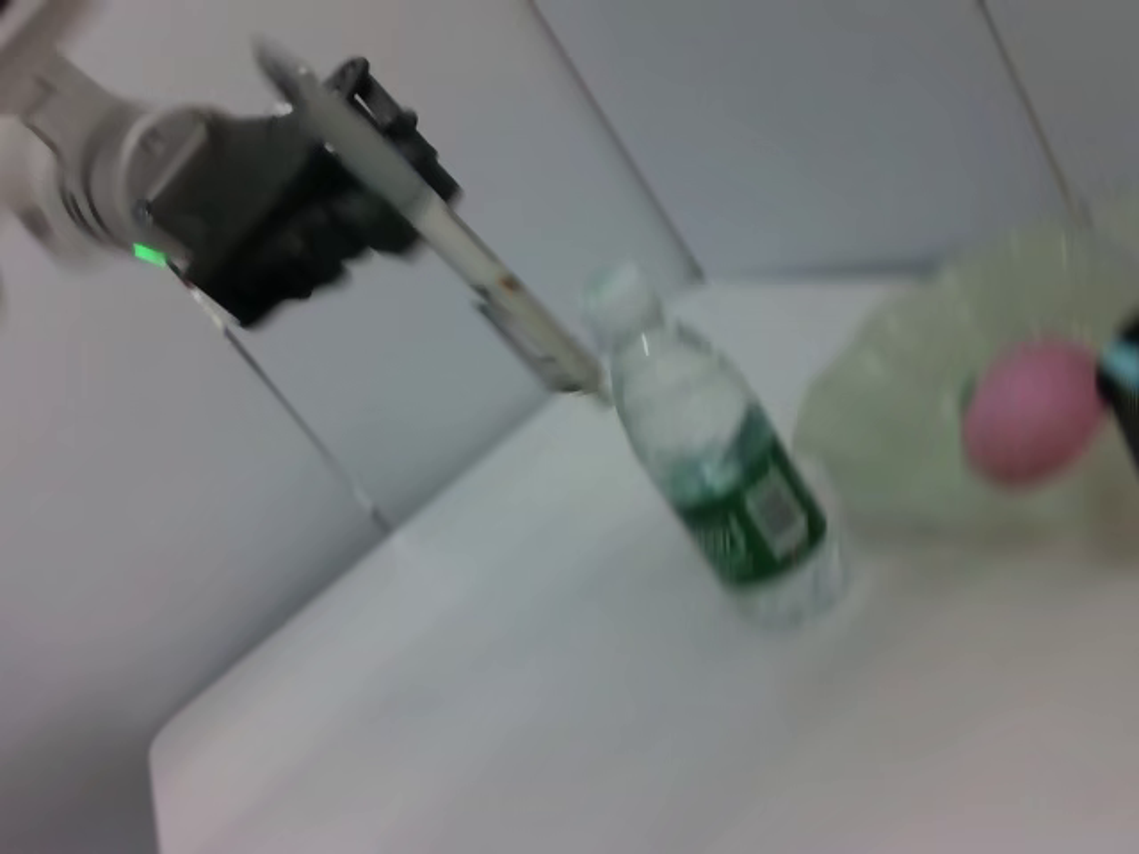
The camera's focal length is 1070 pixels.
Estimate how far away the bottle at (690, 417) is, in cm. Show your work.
Real size ≈ 18.1 cm
Endpoints: (603, 278), (813, 613)
Size in pixels = √((813 - 603)² + (613 - 278)²) = 395 px
Depth = focal length × real size / size in pixels = 1070 × 18.1 / 395 = 49.0 cm
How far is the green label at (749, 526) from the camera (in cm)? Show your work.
Real size ≈ 5.5 cm
Endpoints: (705, 556), (807, 488)
Size in pixels = √((807 - 705)² + (556 - 488)²) = 123 px
Depth = focal length × real size / size in pixels = 1070 × 5.5 / 123 = 47.8 cm
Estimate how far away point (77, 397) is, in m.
0.80
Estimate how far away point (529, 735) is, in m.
0.55
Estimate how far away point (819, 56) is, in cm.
66.3
